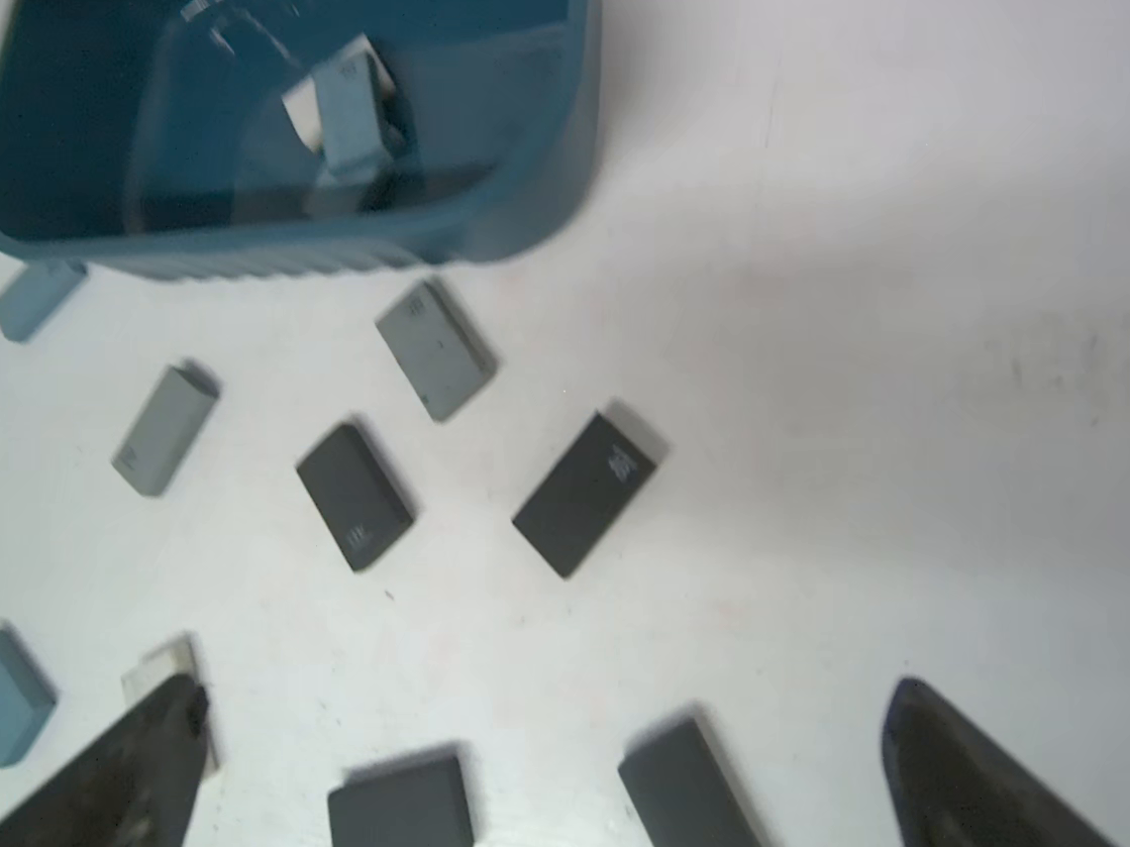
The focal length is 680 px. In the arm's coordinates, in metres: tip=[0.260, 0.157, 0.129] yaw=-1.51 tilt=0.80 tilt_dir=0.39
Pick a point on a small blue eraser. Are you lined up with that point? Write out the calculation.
Small blue eraser: at (3, 693)
Where the gripper would land if lowered vertically: (662, 621)
Gap right in the image ≈ -0.261 m
Gap up in the image ≈ -0.033 m
Image right, in the arm's axes = (cos(yaw), sin(yaw)) = (cos(-1.51), sin(-1.51)) = (0.061, -0.998)
Image up, in the arm's axes = (-sin(yaw), cos(yaw)) = (0.998, 0.061)
Move = gap right * image right + gap up * image up = -0.261 * (0.061, -0.998) + (-0.033) * (0.998, 0.061) = (-0.049, 0.258) m
Goal = tip + move = (0.260, 0.157) + (-0.049, 0.258) = (0.211, 0.415) m
Distance to move = sqrt((-0.049)^2 + 0.258^2) = 0.263 m
Lined up (within 0.02 m)? 0.263 >= 0.02, so no
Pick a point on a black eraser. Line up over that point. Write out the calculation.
Black eraser: at (400, 815)
Where the gripper would land if lowered vertically: (662, 621)
Gap right in the image ≈ -0.083 m
Gap up in the image ≈ -0.055 m
Image right, in the arm's axes = (cos(yaw), sin(yaw)) = (cos(-1.51), sin(-1.51)) = (0.061, -0.998)
Image up, in the arm's axes = (-sin(yaw), cos(yaw)) = (0.998, 0.061)
Move = gap right * image right + gap up * image up = -0.083 * (0.061, -0.998) + (-0.055) * (0.998, 0.061) = (-0.060, 0.079) m
Goal = tip + move = (0.260, 0.157) + (-0.060, 0.079) = (0.200, 0.236) m
Distance to move = sqrt((-0.060)^2 + 0.079^2) = 0.099 m
Lined up to begin with (within 0.02 m)? 0.099 >= 0.02, so no
